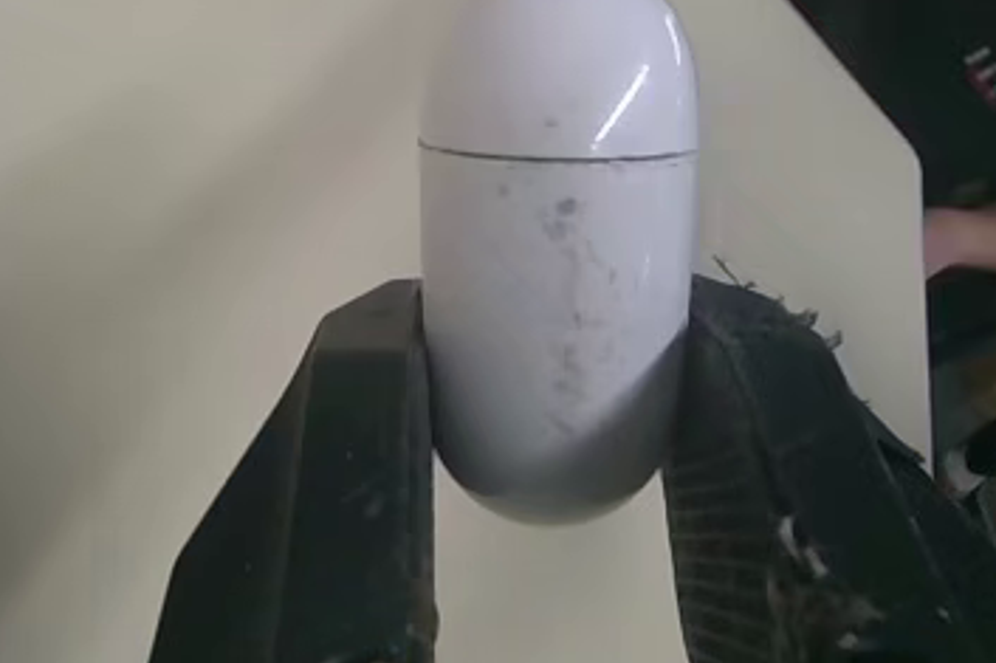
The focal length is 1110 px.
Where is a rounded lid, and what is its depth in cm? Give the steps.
Location: (560, 63)
Edges: (438, 55), (689, 55)
Span in the image = 689 - 438 = 251 px
True span ≈ 1.8 cm
Distance from the camera = focal length × true span / span in the image = 1110 × 1.8 / 251 = 8.0 cm
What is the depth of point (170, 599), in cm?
6.4
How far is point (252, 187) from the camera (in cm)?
22.7
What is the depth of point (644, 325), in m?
0.078
